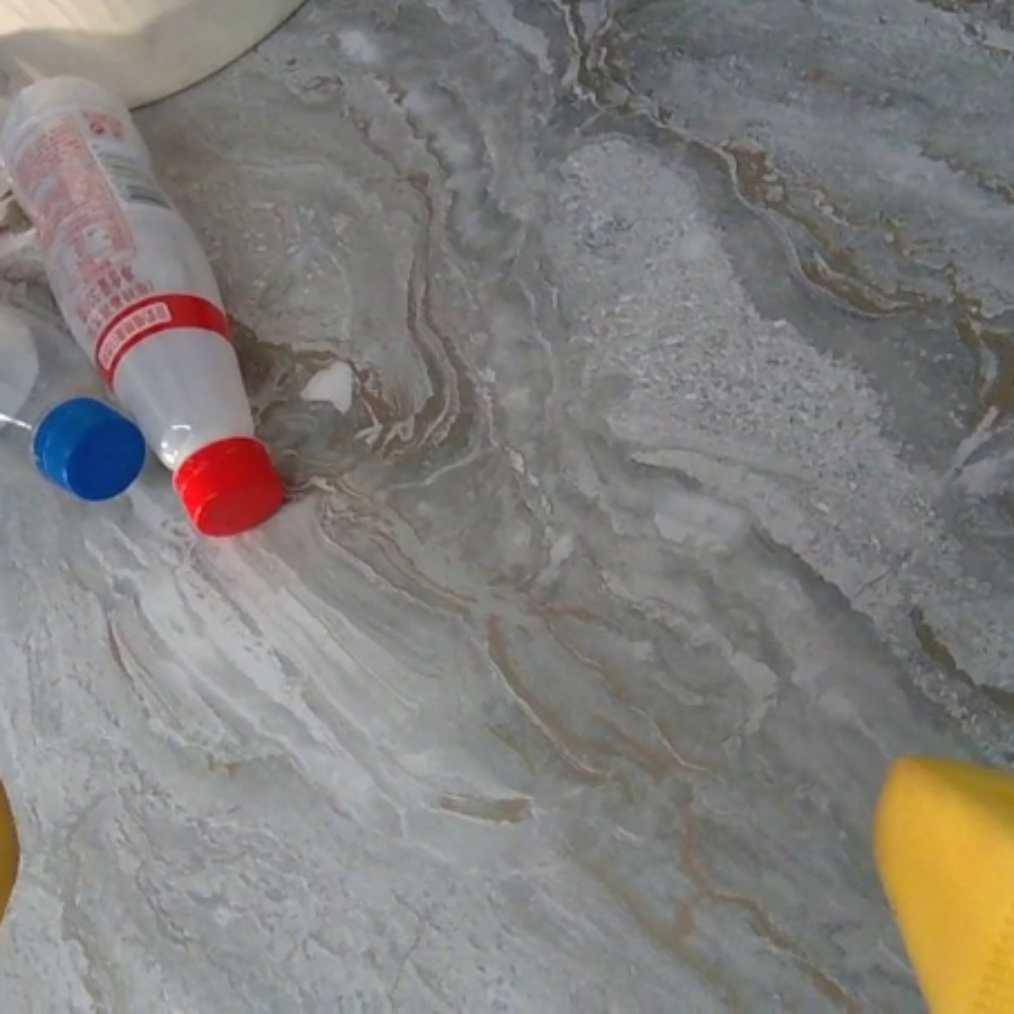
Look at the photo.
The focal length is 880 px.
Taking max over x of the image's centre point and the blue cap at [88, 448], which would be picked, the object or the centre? The centre.
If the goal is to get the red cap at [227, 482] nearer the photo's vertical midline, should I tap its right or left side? Left.
